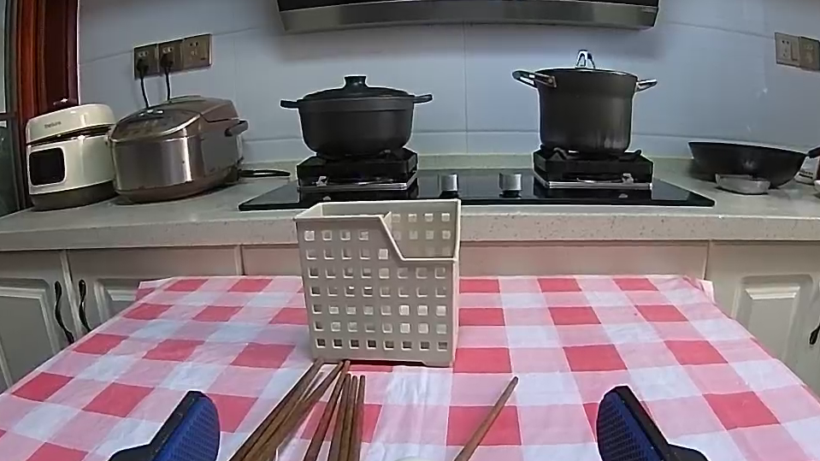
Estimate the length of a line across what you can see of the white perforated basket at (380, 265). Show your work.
Real span: about 14.3 cm
Opposite edges: (303, 282), (457, 282)
Apparent span = 457 - 303 = 154 px
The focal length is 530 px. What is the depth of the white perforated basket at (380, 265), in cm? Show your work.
Distance = focal length * real span / apparent span = 530 * 14.3 / 154 = 49.2 cm
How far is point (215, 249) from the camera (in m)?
0.799
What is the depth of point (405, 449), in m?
0.371
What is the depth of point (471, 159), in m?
1.274
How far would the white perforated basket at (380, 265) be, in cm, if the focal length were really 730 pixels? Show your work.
Distance = focal length * real span / apparent span = 730 * 14.3 / 154 = 67.8 cm
